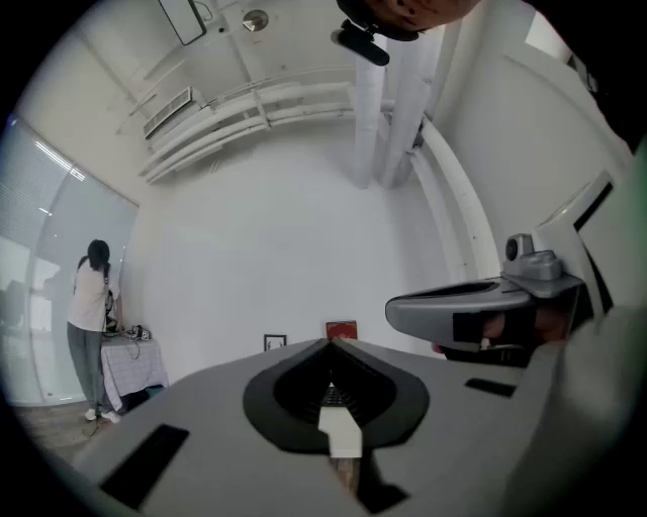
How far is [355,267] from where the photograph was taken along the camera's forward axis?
0.946 meters

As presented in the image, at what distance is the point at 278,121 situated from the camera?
3.573 feet

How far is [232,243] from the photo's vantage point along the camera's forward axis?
1124 mm

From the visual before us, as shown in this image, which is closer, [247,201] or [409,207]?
[409,207]

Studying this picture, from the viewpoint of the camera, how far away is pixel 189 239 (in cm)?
122.6

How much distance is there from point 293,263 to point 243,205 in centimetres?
75.0

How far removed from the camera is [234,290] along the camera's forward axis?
1.016m

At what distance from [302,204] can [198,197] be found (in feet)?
4.339

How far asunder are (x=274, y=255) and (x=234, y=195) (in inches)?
32.24

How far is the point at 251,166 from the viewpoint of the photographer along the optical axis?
1.357 meters

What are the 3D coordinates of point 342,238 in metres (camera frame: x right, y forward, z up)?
(0.121, 1.006, 0.144)

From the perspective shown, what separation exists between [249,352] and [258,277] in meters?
0.532

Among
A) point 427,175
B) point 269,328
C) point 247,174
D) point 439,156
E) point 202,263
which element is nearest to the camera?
point 439,156

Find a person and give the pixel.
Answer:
(92, 322)

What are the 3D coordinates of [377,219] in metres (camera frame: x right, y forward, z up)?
(0.372, 1.011, 0.284)

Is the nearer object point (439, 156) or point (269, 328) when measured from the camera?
point (439, 156)

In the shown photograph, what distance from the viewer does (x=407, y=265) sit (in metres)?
0.902

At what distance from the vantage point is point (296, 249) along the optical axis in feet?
3.376
